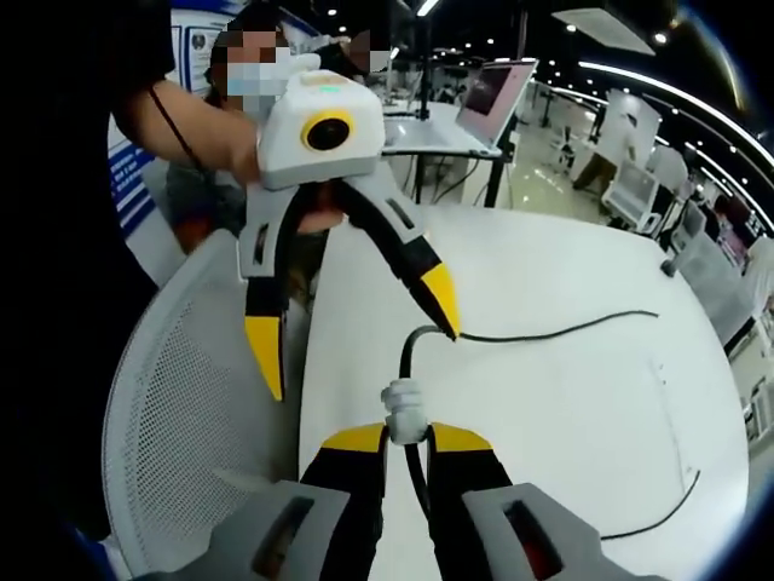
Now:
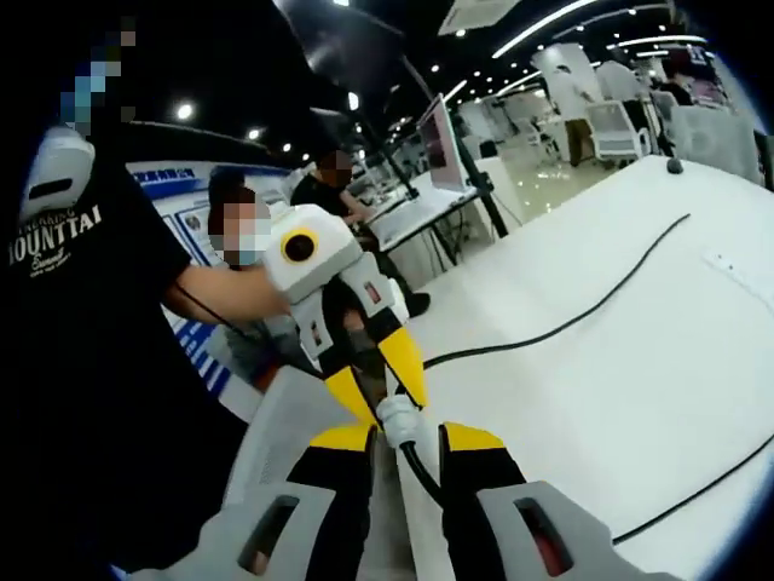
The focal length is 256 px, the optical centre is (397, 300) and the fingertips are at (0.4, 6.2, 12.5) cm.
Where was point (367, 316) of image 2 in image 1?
[399, 240]
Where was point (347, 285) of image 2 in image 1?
[363, 195]
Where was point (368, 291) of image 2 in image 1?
[395, 210]
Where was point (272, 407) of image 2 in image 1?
[191, 278]
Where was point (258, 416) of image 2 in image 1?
[171, 287]
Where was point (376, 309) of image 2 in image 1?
[411, 235]
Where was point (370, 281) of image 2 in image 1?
[394, 200]
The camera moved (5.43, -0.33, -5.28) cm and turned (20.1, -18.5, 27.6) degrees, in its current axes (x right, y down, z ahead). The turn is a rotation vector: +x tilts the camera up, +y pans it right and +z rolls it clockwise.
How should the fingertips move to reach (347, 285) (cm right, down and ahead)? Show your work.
In image 1: (363, 195)
Lens distortion: small
Without the rotation = (363, 195) rotated by (-20.1, 18.5, -27.6) degrees = (423, 294)
Parallax in x = 423 - 347 = 76 px
Pixels from centre = 423 - 397 = 26 px
Depth = (focal length * move right - pixels from centre * move ahead) / parallax = (256 * 5.43 - 26 * (-5.28)) / 76 = (1390.08 - (-137.28)) / 76 = 1527.36 / 76 = 20.1 cm
Right of the camera = (x - centre x) * depth / focal length = (347 - 397) * 20.1 / 256 = -3.9 cm
Down from the camera = (y - centre y) * depth / focal length = (285 - 300) * 20.1 / 256 = -1.2 cm
Offset = (right, down, depth) - fingertips = (-3.9, -1.2, 20.1) - (0.4, 6.2, 12.5) = (-4.3, -7.4, 7.6) cm
Between the fingers? no
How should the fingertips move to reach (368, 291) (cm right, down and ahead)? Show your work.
In image 1: (395, 210)
Lens distortion: small
Without the rotation = (395, 210) rotated by (-20.1, 18.5, -27.6) degrees = (455, 291)
Parallax in x = 455 - 368 = 87 px
Pixels from centre = 455 - 397 = 58 px
Depth = (focal length * move right - pixels from centre * move ahead) / parallax = (256 * 5.43 - 58 * (-5.28)) / 87 = (1390.08 - (-306.24)) / 87 = 1696.32 / 87 = 19.5 cm
Right of the camera = (x - centre x) * depth / focal length = (368 - 397) * 19.5 / 256 = -2.2 cm
Down from the camera = (y - centre y) * depth / focal length = (291 - 300) * 19.5 / 256 = -0.7 cm
Offset = (right, down, depth) - fingertips = (-2.2, -0.7, 19.5) - (0.4, 6.2, 12.5) = (-2.6, -6.9, 7.0) cm
Between the fingers? no
